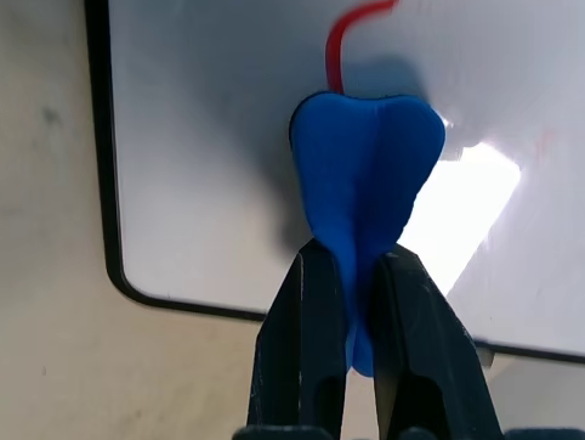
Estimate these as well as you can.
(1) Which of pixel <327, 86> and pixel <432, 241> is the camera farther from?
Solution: pixel <432, 241>
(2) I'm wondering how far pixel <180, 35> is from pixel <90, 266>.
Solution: 73 mm
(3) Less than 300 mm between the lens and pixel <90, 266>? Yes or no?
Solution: yes
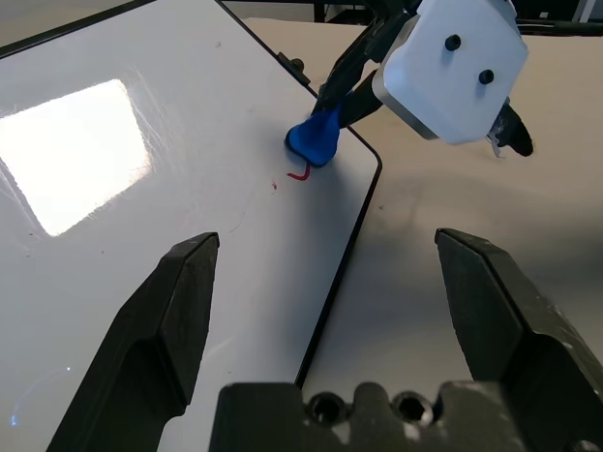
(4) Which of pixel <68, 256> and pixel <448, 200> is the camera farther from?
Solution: pixel <448, 200>
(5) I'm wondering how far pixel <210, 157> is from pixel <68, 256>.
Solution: 93 mm
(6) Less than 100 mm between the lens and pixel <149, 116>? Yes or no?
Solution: no
